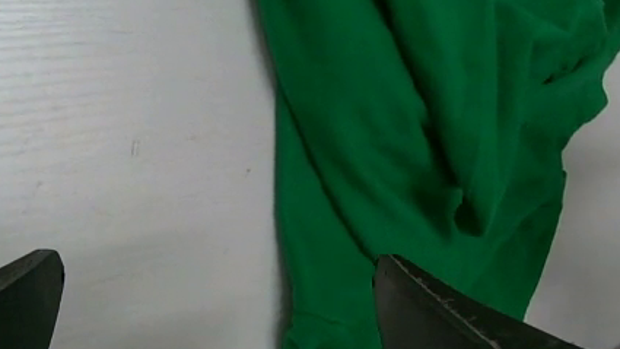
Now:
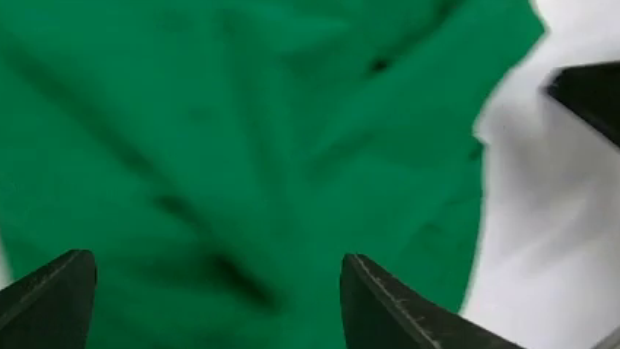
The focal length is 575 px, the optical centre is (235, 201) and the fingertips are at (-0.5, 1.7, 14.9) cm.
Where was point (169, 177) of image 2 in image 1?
[438, 108]
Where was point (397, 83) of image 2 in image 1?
[549, 98]
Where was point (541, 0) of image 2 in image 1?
[607, 82]
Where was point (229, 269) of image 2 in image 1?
[432, 200]
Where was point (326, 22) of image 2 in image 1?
[556, 28]
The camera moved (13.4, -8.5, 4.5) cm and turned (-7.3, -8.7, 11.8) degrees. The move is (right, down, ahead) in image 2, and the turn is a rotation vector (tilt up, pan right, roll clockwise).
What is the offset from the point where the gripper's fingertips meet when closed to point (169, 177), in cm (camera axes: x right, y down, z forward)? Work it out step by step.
Match in image 1: (438, 108)
Lens distortion: small
With the camera's turn undone = (438, 108) rotated by (7.3, 8.7, -11.8) degrees = (517, -32)
Shift in x = 517 − 169 = 348 px
Pixels from centre = 517 − 235 = 282 px
Depth = (focal length × move right − pixels from centre × move ahead) / shift = (575 × 13.4 − 282 × 4.5) / 348 = (7705 − 1269) / 348 = 6436 / 348 = 18.5 cm
Right of the camera = (x − centre x) × depth / focal length = (169 − 235) × 18.5 / 575 = -2.1 cm
Down from the camera = (y − centre y) × depth / focal length = (177 − 201) × 18.5 / 575 = -0.8 cm
Offset = (right, down, depth) − fingertips = (-2.1, -0.8, 18.5) − (-0.5, 1.7, 14.9) = (-1.6, -2.5, 3.6) cm
Between the fingers? no
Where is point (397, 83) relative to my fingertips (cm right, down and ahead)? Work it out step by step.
Match in image 1: (549, 98)
Lens distortion: small
With the camera's turn undone = (549, 98) rotated by (7.3, 8.7, -11.8) degrees = (649, -77)
Shift in x = 649 − 397 = 252 px
Pixels from centre = 649 − 235 = 414 px
Depth = (focal length × move right − pixels from centre × move ahead) / shift = (575 × 13.4 − 414 × 4.5) / 252 = (7705 − 1863) / 252 = 5842 / 252 = 23.2 cm
Right of the camera = (x − centre x) × depth / focal length = (397 − 235) × 23.2 / 575 = 6.5 cm
Down from the camera = (y − centre y) × depth / focal length = (83 − 201) × 23.2 / 575 = -4.8 cm
Offset = (right, down, depth) − fingertips = (6.5, -4.8, 23.2) − (-0.5, 1.7, 14.9) = (7.0, -6.5, 8.3) cm
Between the fingers? no
